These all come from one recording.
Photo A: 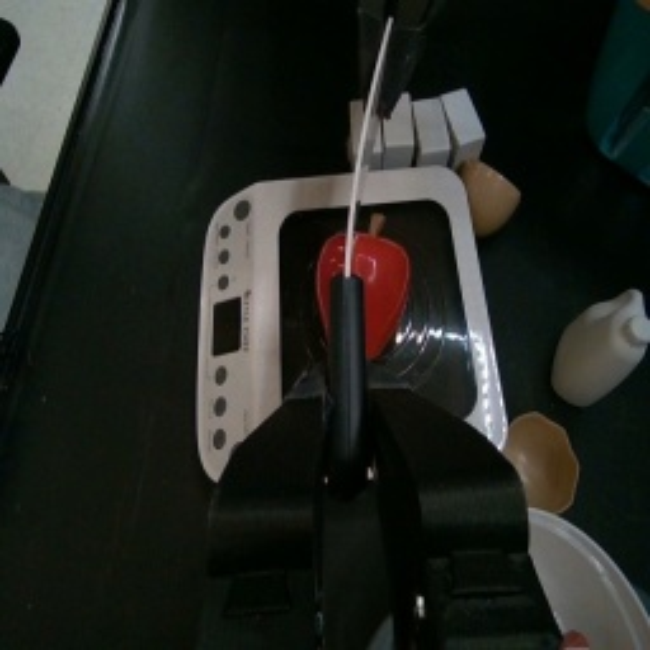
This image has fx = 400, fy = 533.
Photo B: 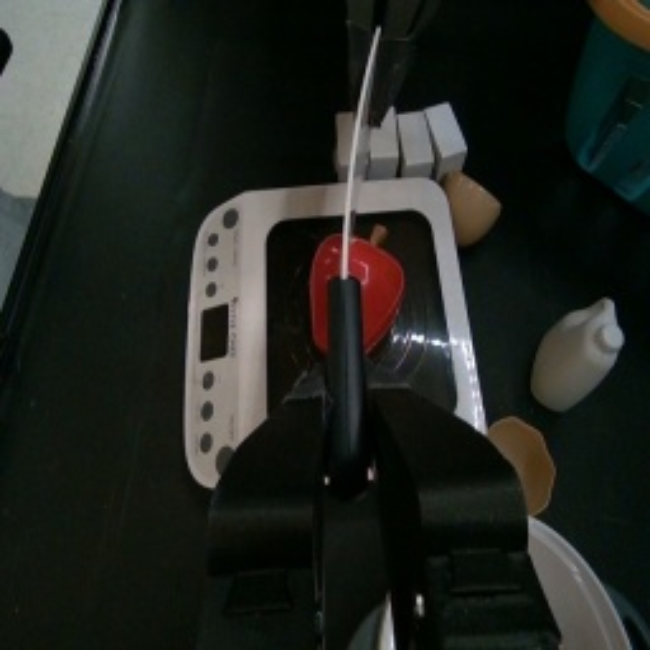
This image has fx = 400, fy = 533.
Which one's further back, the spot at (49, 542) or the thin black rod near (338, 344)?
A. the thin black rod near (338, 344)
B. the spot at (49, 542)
B
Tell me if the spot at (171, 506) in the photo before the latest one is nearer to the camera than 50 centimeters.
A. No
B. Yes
B
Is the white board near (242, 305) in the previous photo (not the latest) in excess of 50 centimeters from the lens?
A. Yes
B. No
B
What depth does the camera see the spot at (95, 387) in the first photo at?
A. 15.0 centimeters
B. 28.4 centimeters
B
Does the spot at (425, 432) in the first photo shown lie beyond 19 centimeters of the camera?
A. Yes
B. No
B
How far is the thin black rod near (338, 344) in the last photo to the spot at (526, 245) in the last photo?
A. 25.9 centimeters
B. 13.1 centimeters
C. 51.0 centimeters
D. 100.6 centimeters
A
